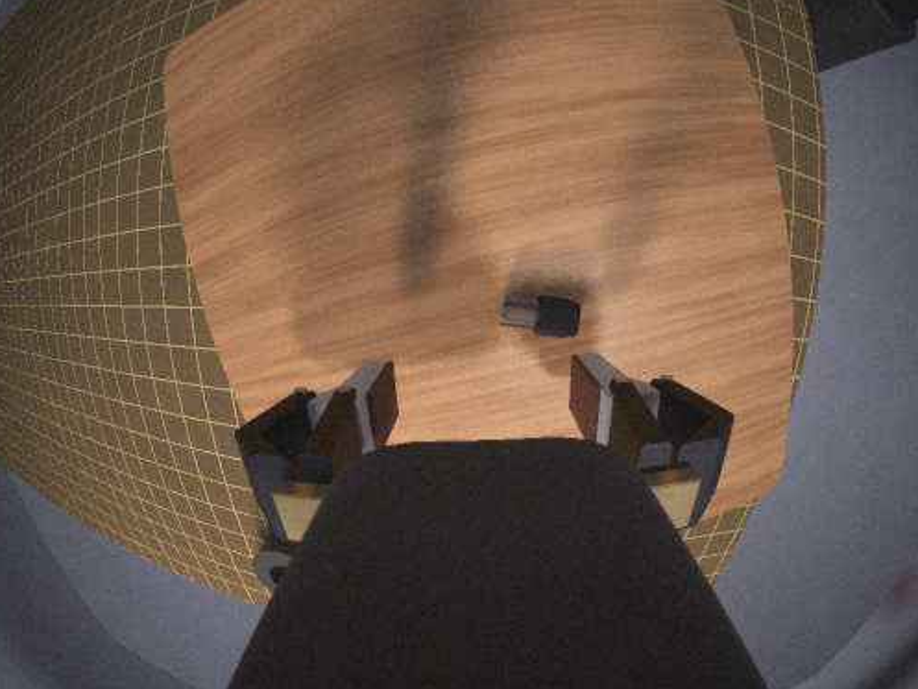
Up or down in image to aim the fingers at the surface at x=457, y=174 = up
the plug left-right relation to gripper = right
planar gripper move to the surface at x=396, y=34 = left 2 inches, up 6 inches
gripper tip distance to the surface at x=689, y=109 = 6 inches
